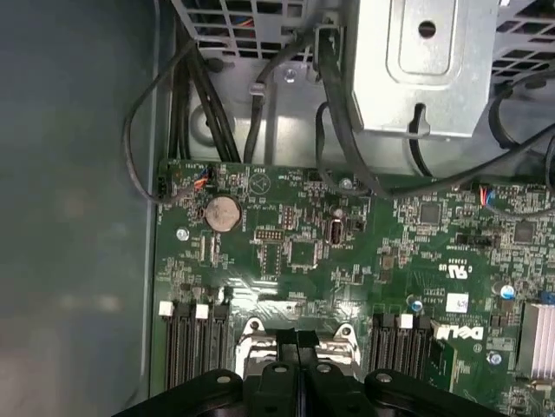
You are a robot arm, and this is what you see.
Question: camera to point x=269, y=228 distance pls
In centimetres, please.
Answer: About 20.9cm from the camera.

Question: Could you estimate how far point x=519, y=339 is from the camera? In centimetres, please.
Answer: Around 21.4cm.

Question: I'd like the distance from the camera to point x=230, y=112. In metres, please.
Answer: Close to 0.221m.

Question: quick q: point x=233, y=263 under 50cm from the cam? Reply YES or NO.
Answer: YES

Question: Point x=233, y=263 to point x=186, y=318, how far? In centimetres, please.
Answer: Roughly 4.1cm in a straight line.

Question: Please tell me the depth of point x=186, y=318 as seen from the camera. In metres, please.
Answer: Estimated at 0.198m.

